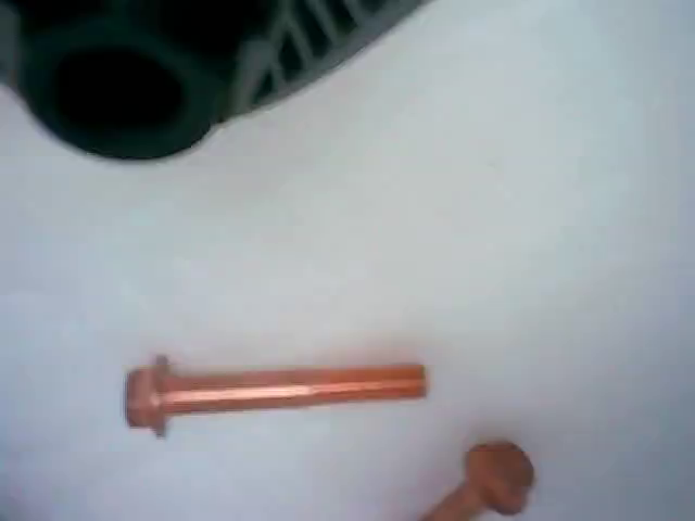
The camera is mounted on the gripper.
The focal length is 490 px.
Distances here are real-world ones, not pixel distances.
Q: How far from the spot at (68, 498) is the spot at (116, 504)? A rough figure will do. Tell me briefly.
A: 9 centimetres or so.
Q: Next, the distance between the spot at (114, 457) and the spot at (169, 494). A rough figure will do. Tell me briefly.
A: It's about 3 centimetres.
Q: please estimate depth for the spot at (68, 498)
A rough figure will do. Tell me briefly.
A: The camera is 18 centimetres from the spot at (68, 498).
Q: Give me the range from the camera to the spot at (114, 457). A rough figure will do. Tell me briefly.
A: Somewhere near 25 centimetres.
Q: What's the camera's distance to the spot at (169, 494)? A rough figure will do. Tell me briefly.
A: Somewhere near 26 centimetres.
